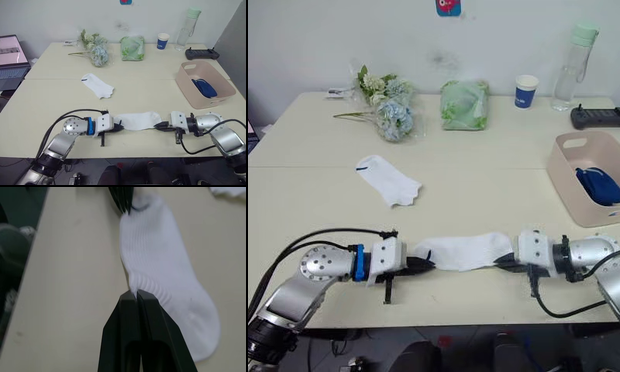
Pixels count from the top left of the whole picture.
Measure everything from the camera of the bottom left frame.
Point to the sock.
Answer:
(161, 268)

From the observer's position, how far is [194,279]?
5.29 inches

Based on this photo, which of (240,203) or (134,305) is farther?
(240,203)

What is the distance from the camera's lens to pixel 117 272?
13.8 cm

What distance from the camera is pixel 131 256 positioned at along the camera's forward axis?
0.14 metres

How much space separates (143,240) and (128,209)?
0.148ft

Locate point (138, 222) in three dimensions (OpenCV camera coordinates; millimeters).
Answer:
(18, -62, 164)

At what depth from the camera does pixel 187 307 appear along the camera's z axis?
0.11 m

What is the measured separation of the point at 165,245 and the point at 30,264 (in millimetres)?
131

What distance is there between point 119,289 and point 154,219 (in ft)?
0.31

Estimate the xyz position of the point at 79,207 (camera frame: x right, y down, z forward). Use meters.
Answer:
(-0.053, -0.088, 0.183)

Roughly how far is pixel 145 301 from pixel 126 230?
0.11 metres

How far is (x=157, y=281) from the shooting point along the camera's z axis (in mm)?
118

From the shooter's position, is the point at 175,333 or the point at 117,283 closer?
the point at 175,333

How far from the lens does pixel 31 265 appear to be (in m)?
0.14

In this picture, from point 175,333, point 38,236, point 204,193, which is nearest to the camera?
point 175,333

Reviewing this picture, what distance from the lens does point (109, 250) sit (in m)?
0.15

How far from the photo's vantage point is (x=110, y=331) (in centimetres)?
6.4
